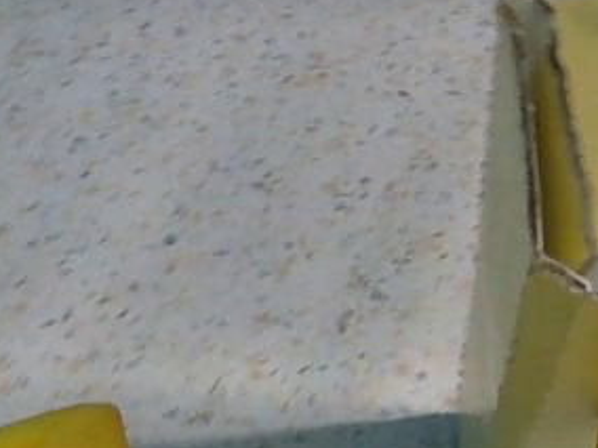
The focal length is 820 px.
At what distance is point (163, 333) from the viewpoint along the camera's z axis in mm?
208

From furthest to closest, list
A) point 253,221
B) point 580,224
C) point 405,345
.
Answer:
point 253,221 > point 405,345 > point 580,224

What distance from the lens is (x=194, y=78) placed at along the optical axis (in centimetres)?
24.4

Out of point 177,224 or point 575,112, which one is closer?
point 575,112

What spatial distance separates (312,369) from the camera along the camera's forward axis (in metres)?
0.199

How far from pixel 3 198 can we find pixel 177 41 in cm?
6.9

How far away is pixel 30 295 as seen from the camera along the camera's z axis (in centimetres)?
21.7

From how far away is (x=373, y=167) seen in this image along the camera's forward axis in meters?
0.223

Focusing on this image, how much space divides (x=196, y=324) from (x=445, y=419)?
0.064 meters

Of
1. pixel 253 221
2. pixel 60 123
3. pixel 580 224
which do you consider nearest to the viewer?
pixel 580 224

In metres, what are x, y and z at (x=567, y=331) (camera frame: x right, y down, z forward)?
(0.025, 0.010, 0.076)

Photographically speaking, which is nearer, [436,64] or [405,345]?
[405,345]

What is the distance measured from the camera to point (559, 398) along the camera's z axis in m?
0.089

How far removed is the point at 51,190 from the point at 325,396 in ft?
0.317

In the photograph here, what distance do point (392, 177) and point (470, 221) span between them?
24 millimetres

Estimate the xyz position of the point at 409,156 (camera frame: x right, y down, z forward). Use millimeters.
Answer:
(30, -19, 223)

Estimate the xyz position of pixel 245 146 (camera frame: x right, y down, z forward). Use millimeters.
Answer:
(-15, -22, 231)

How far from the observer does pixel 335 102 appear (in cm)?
23.5

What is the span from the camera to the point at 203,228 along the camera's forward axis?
220 millimetres

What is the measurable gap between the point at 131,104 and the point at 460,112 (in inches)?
3.77

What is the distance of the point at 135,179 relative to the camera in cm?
23.0

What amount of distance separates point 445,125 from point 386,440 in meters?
0.088
